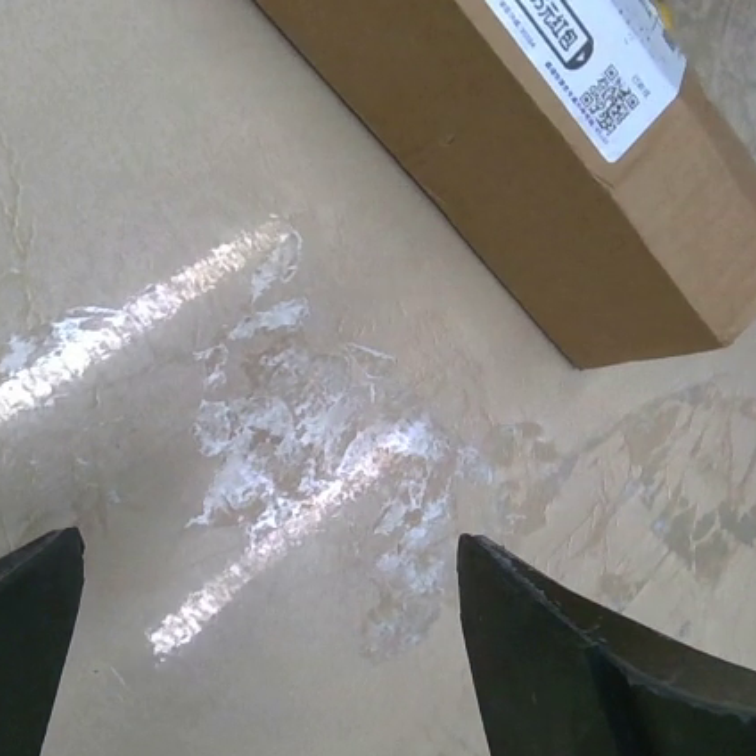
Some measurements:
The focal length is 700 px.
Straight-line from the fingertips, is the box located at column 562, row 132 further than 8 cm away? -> yes
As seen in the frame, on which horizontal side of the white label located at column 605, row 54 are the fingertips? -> left
